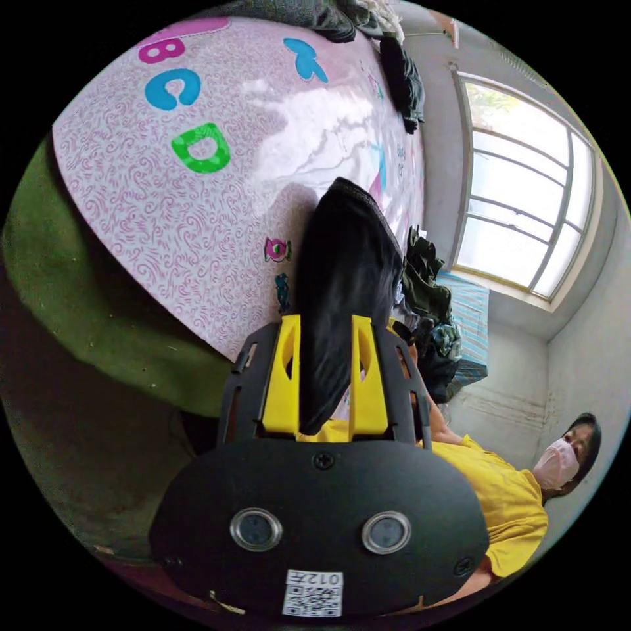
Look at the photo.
<question>Find the depth of the spot at pixel 388,465.
[A] 6.1 cm
[B] 4.4 cm</question>
<answer>B</answer>
<question>Using depth, how far is the spot at pixel 301,476 from the spot at pixel 388,465?</question>
<answer>2.6 cm</answer>
<question>For this image, is the spot at pixel 300,466 less than 2 cm away from the camera?
[A] No
[B] Yes</question>
<answer>A</answer>
<question>What is the distance between the spot at pixel 288,464 and the spot at pixel 254,451, measured point to point?</question>
<answer>1.2 cm</answer>
<question>From this vantage point, how far off is the spot at pixel 335,455?
[A] 10.3 cm
[B] 4.8 cm</question>
<answer>B</answer>
